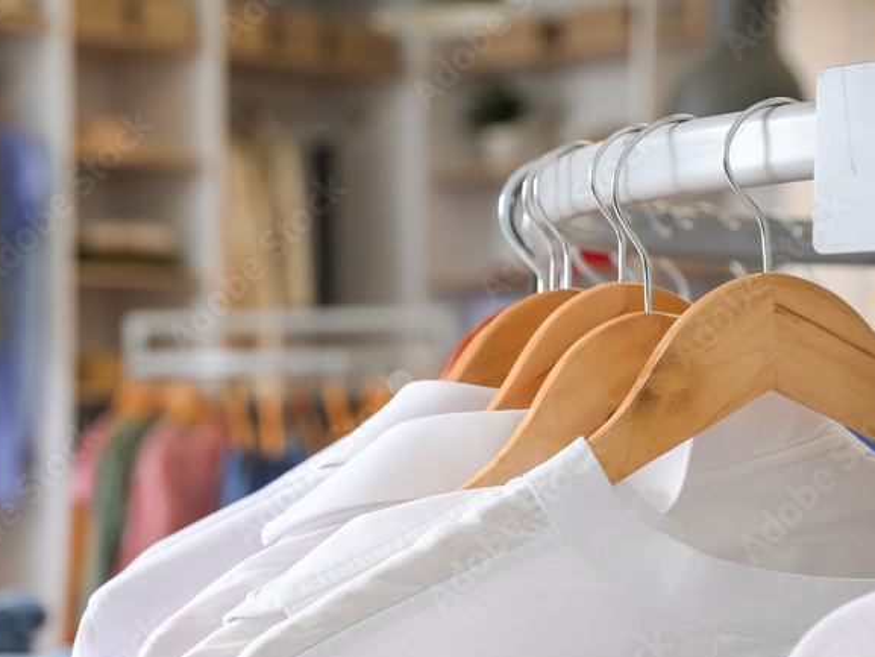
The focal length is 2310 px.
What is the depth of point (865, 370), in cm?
156.8
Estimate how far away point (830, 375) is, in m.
1.56
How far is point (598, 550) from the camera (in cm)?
149.7
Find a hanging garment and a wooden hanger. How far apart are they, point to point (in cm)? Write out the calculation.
Hanging garment: pixel (156, 604), depth ≈ 166.0 cm
Wooden hanger: pixel (596, 296), depth ≈ 166.5 cm
Difference in the image plane ≈ 38.7 cm
Depth difference = 166.5 - 166.0 = 0.5 cm
Distance = sqrt(difference in the image plane^2 + depth difference^2) = sqrt(38.7^2 + 0.5^2) = 38.7 cm
